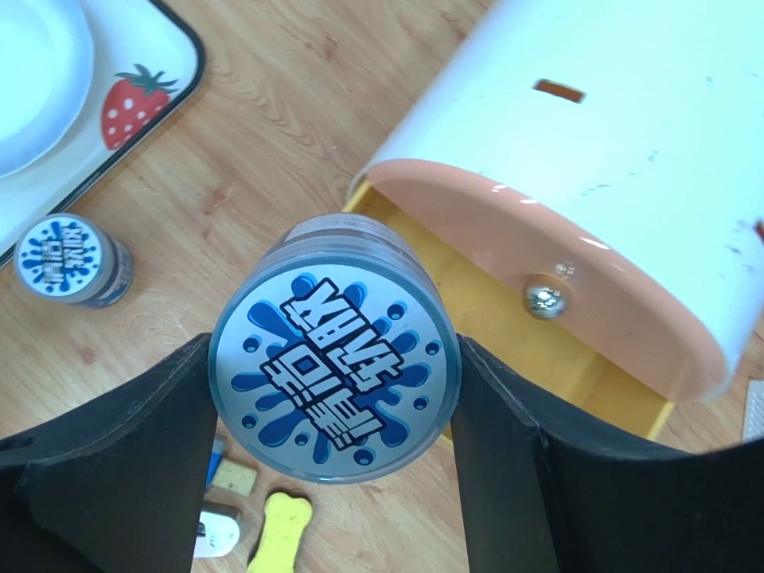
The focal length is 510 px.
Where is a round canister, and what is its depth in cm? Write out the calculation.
Location: (335, 355)
Endpoints: (248, 280), (437, 436)
Size in the image = √((437 − 248)² + (436 − 280)²) = 245 px
Actual size ≈ 6.0 cm
Depth = focal length × actual size / size in the image = 510 × 6.0 / 245 = 12.5 cm
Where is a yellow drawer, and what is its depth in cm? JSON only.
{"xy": [530, 343], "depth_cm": 35.9}
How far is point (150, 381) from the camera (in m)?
0.103
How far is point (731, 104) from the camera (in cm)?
22.8
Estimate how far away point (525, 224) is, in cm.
22.3
